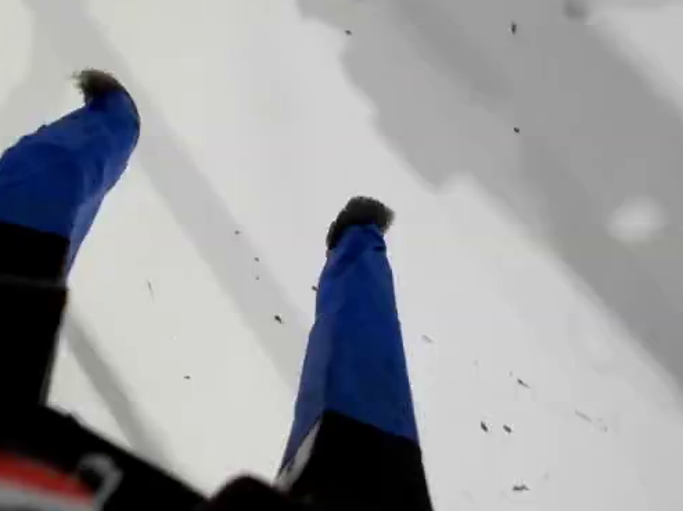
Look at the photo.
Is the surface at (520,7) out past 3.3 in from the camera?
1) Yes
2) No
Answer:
1)
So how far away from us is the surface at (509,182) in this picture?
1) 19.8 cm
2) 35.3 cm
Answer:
1)
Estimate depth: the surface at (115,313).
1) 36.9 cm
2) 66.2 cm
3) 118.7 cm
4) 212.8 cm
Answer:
1)
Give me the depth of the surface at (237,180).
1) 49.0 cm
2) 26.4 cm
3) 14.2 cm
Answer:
2)
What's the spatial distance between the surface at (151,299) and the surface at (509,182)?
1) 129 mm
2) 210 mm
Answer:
2)
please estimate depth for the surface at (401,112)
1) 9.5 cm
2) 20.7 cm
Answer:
2)
